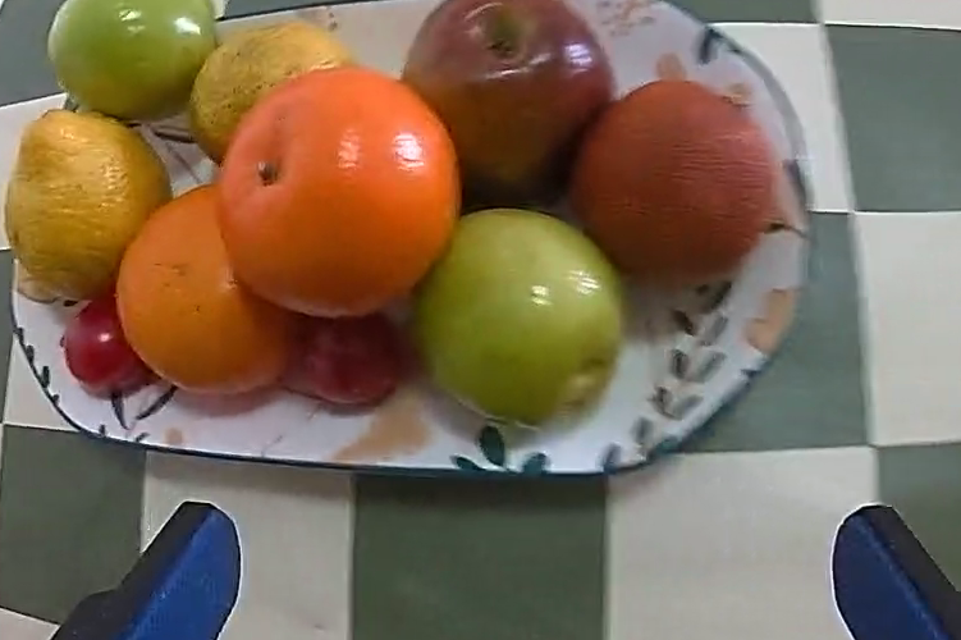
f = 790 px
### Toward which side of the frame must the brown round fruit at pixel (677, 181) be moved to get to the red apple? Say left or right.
left

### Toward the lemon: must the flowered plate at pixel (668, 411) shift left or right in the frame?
left

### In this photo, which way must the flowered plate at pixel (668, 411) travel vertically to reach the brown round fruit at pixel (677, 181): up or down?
up

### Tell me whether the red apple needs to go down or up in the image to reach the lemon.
down

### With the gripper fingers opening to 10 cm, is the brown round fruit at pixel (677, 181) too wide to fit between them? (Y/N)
N

